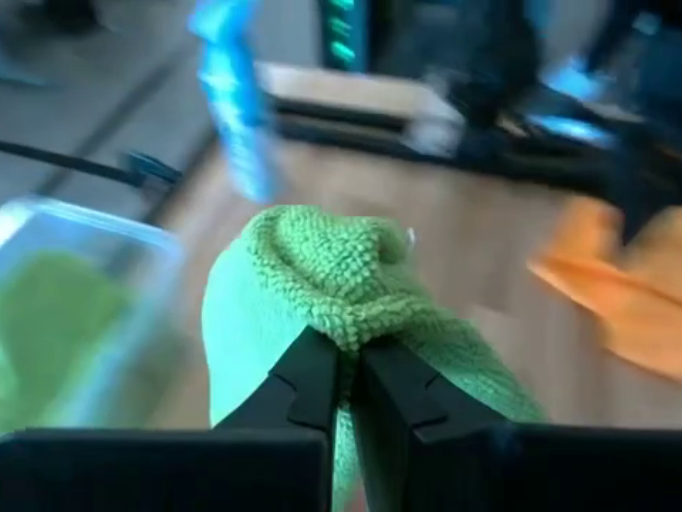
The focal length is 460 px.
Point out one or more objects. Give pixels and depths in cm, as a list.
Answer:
- green towel [344,307]: 9.5 cm

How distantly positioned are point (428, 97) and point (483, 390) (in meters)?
0.652

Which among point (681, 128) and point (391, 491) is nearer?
point (391, 491)

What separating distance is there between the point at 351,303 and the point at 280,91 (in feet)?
2.336

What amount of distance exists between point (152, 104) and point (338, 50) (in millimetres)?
1005

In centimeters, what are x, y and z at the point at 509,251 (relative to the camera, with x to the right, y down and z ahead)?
(19.0, -0.6, 54.2)

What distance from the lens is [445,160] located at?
62.8cm

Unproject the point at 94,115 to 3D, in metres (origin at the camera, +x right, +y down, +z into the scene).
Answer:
(-1.293, -0.735, 2.306)

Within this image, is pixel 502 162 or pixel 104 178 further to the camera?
pixel 104 178

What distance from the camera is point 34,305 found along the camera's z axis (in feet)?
1.133

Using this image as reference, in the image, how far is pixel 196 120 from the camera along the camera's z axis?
2.230 meters

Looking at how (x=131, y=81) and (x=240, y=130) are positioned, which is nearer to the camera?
(x=240, y=130)

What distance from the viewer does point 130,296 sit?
35.1 centimetres

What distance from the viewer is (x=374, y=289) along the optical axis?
0.331 ft

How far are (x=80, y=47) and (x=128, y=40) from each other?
314mm

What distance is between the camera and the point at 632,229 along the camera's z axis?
12.37 inches

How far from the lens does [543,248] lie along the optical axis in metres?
0.543

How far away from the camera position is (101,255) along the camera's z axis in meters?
0.408
